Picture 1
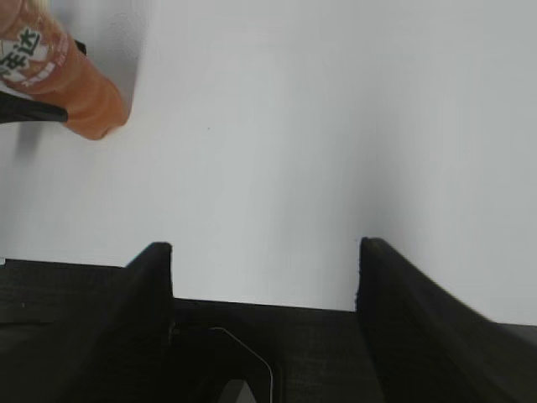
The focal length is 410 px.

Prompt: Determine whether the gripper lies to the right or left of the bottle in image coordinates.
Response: right

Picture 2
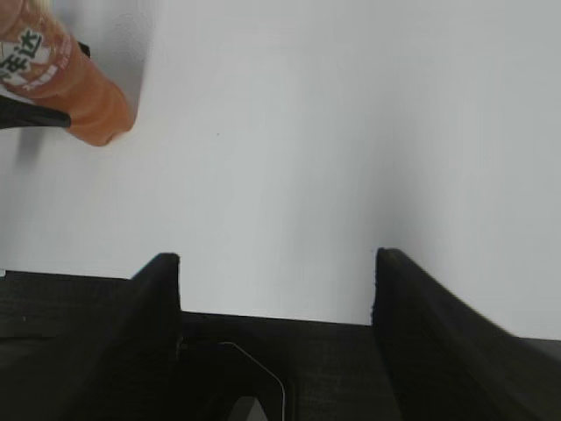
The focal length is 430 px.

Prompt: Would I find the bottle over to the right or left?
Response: left

